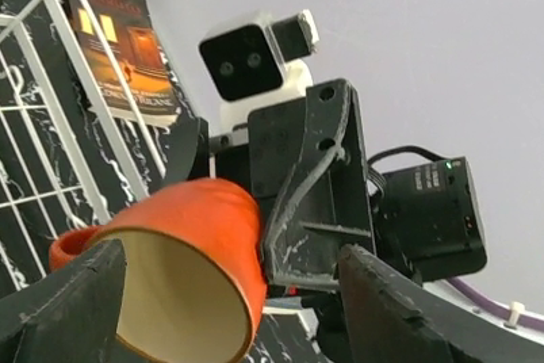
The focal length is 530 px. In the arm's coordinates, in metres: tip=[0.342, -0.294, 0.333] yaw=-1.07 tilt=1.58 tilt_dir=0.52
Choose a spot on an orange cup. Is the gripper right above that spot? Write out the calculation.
Orange cup: pixel (194, 282)
Where the gripper would land: (207, 267)
Offset right in the picture ≈ 0.012 m (measured in the arm's xy plane; from this camera angle, the point appears left of the landing spot)
Offset up in the picture ≈ 0.007 m (measured in the arm's xy plane; from this camera angle, the point appears below the landing spot)
Picture right, in the arm's axes = (cos(yaw), sin(yaw)) = (cos(-1.07), sin(-1.07)) = (0.480, -0.877)
Picture up, in the arm's axes = (-sin(yaw), cos(yaw)) = (0.877, 0.480)
Move = offset right × picture right + offset up × picture up = 0.012 × (0.480, -0.877) + 0.007 × (0.877, 0.480) = (0.012, -0.007) m
Target = tip + move = (0.342, -0.294) + (0.012, -0.007) = (0.354, -0.301) m
Length of the move = √(0.012² + (-0.007)²) = 0.014 m
Lined up (within 0.02 m)? 0.014 < 0.02, so yes
